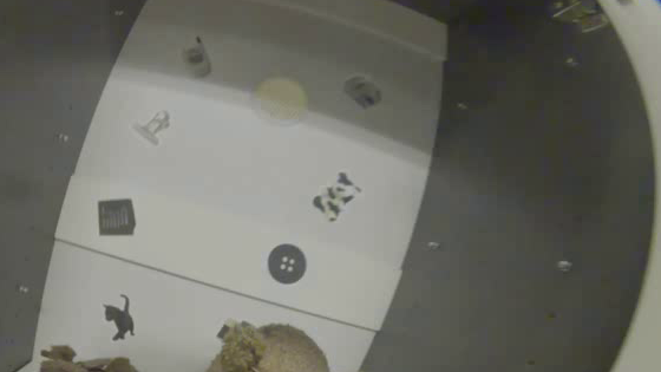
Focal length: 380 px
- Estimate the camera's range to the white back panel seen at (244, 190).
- Approximately 37 cm.
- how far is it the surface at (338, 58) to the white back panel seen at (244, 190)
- Somewhere around 21 cm.
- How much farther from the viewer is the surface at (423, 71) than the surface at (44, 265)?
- Depth difference is 16 cm.
